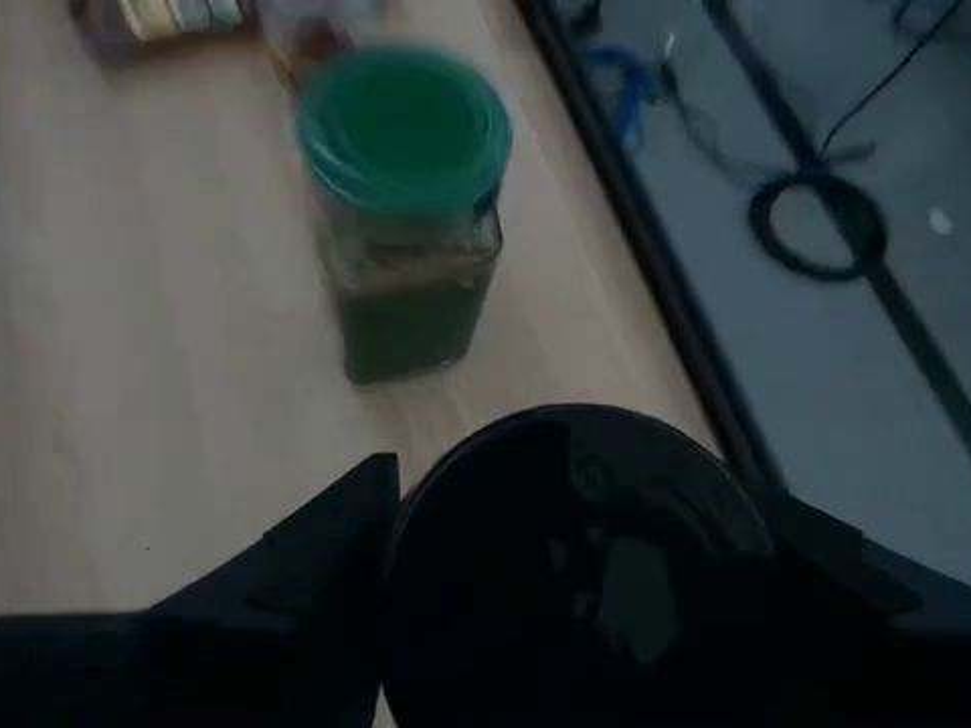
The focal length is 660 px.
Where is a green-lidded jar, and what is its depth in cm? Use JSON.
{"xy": [403, 120], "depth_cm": 13.8}
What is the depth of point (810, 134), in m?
1.538
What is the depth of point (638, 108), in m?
1.488
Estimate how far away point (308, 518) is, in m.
0.079
